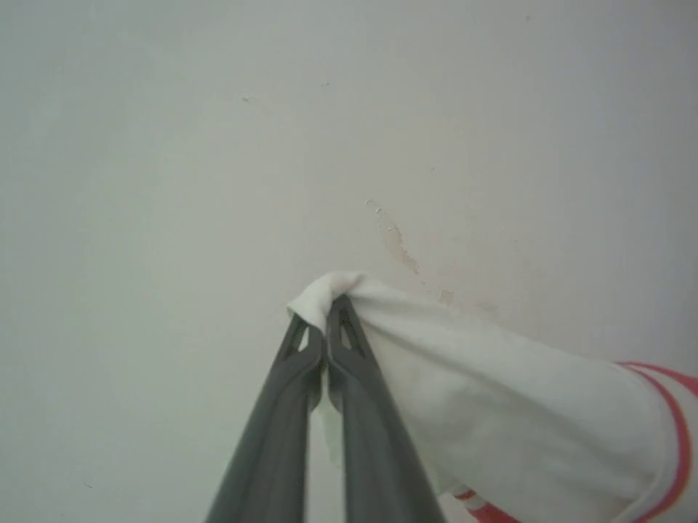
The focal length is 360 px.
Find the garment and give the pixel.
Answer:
[526,422]

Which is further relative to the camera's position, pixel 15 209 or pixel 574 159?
pixel 574 159

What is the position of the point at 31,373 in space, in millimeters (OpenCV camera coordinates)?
(-320, 114, 341)

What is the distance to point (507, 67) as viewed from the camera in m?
0.461

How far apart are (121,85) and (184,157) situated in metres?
0.113

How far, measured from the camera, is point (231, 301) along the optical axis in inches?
14.94

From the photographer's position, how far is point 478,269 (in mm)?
434

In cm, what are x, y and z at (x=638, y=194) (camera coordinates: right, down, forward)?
(37.9, -8.8, 46.9)

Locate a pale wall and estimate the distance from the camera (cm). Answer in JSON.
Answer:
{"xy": [89, 182], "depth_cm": 36.5}

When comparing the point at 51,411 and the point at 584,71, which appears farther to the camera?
the point at 584,71

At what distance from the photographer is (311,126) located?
0.413 meters

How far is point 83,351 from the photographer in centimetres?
35.1

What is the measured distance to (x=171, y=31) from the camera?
0.403m

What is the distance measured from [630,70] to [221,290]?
2.000 feet

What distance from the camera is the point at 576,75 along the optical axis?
471 millimetres

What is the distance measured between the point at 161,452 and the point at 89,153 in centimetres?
32.8

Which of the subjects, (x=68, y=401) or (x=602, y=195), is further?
(x=602, y=195)

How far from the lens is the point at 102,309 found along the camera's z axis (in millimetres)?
358

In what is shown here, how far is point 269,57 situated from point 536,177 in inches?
13.93
